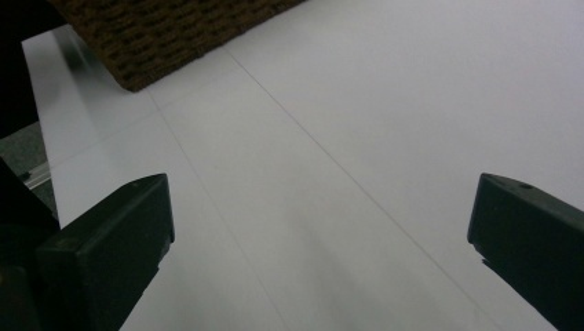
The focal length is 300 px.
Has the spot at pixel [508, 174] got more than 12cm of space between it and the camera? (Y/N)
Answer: Y.
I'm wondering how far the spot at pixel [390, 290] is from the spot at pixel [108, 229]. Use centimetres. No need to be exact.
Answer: It's about 16cm.
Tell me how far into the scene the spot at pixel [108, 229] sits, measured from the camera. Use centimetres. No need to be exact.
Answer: The spot at pixel [108, 229] sits about 6cm away.
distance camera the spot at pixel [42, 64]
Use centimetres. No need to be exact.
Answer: It's roughly 36cm from the lens.
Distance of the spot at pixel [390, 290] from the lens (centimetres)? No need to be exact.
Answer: Close to 17cm.
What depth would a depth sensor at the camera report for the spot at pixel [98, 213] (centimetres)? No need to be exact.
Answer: Around 7cm.
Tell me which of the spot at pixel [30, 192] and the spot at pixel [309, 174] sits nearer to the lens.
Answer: Going with the spot at pixel [309, 174].
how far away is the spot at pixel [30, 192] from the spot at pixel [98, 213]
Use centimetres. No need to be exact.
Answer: Estimated: 45cm.
